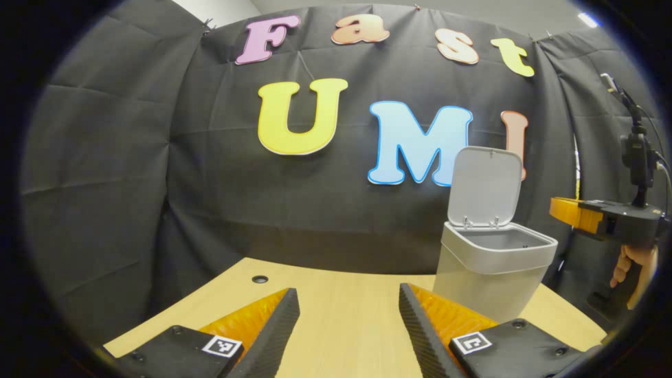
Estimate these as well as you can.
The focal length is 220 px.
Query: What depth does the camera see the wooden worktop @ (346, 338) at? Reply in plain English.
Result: The wooden worktop @ (346, 338) sits 10.4 inches from the camera.
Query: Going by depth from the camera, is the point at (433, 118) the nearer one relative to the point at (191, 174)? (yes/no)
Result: yes
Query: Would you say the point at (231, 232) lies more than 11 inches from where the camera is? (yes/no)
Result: yes
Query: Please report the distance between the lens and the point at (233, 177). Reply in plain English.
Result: As far as I can tell, the point at (233, 177) is 21.8 inches from the camera.
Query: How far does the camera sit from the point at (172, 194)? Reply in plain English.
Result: In this image, the depth of the point at (172, 194) is roughly 24.9 inches.
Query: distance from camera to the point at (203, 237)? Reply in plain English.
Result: Measured from the camera, the point at (203, 237) is 24.2 inches away.
